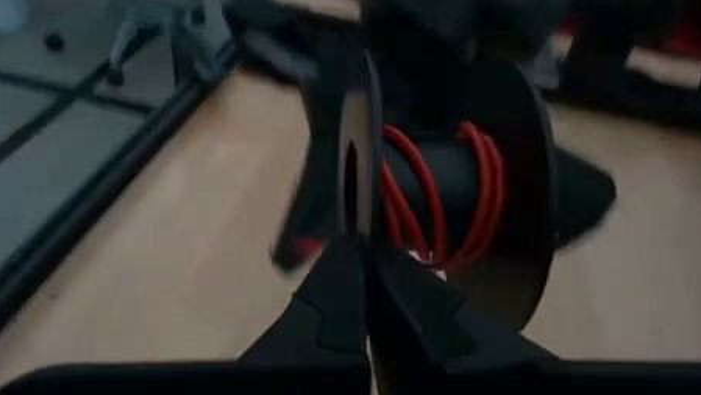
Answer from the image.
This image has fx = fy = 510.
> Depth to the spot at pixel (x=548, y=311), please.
roughly 33.9 centimetres
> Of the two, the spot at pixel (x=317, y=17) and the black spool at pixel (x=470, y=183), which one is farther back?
the spot at pixel (x=317, y=17)
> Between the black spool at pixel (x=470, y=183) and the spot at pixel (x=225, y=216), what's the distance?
roughly 26.3 centimetres
